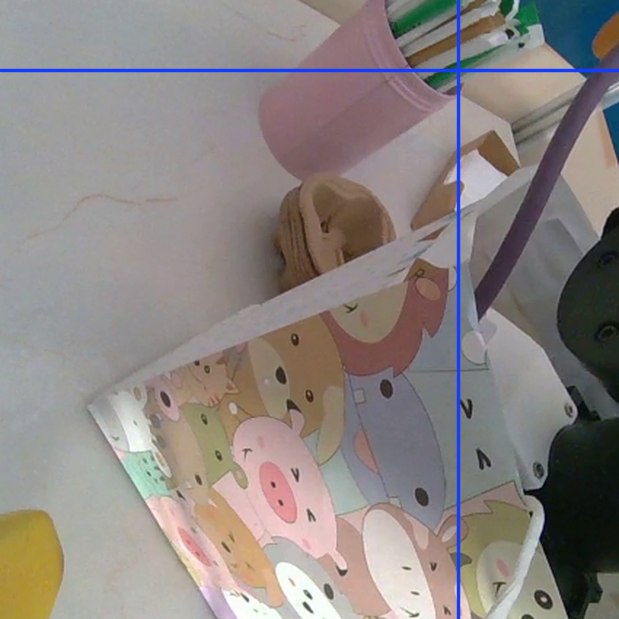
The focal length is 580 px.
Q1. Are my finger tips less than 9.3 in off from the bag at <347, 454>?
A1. Yes

